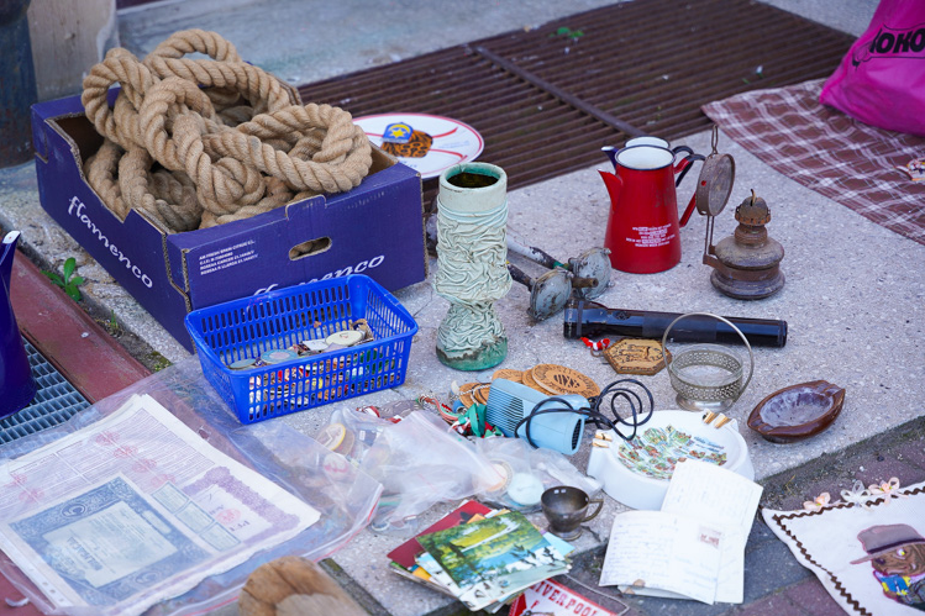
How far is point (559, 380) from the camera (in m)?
2.855
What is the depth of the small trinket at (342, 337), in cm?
298.4
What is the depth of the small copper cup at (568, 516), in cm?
247.1
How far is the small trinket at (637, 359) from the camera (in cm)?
302.1
